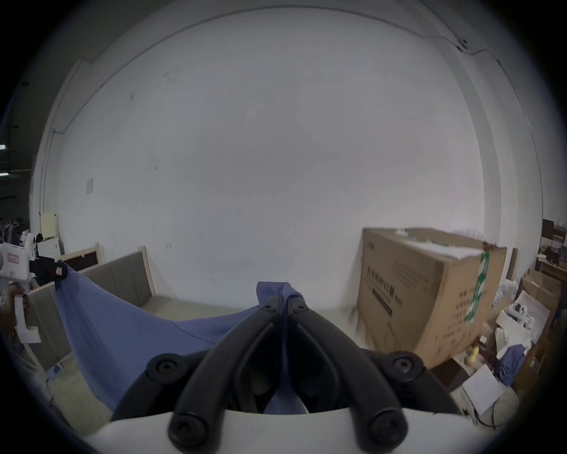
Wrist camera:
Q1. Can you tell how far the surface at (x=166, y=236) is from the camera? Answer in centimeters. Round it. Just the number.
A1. 97

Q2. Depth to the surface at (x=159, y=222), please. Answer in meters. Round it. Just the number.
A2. 0.96

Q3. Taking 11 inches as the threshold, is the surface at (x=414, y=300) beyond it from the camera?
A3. Yes.

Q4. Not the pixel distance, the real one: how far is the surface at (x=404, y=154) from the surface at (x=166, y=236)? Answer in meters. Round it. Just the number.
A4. 1.64

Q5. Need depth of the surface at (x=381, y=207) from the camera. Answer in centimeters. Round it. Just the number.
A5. 86

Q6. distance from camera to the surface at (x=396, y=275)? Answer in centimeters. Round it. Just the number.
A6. 53

